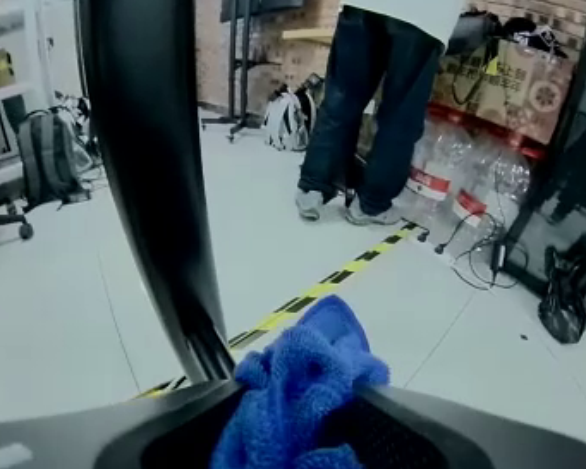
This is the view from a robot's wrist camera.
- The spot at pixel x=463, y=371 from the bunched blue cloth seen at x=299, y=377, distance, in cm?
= 62
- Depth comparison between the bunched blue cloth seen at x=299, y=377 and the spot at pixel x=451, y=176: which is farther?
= spot at pixel x=451, y=176
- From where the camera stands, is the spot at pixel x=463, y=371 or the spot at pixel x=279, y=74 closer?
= spot at pixel x=463, y=371
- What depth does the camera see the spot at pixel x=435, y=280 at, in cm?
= 76
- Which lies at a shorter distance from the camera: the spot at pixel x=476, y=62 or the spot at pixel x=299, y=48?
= spot at pixel x=476, y=62
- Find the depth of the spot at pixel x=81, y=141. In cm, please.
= 128
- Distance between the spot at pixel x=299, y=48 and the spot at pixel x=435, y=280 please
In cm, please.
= 186
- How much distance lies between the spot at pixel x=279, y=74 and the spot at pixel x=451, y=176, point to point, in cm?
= 169
